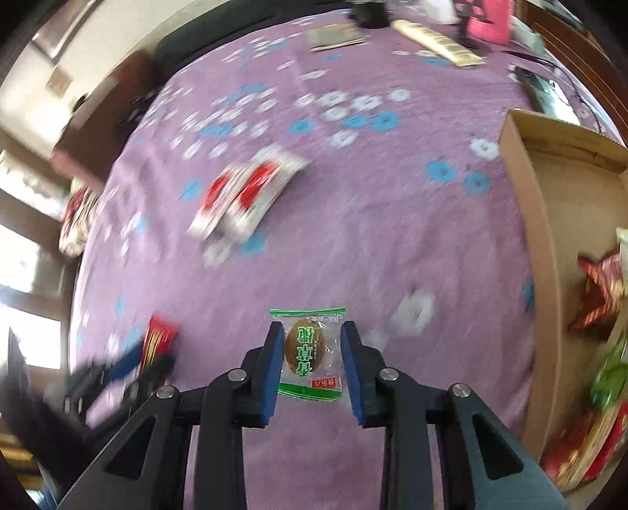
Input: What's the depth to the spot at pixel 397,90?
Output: about 181mm
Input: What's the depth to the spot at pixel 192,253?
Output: about 191mm
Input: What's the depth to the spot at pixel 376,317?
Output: about 136mm
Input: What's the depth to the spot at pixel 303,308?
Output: about 150mm
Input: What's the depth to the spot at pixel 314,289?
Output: about 152mm
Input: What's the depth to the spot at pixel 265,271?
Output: about 165mm
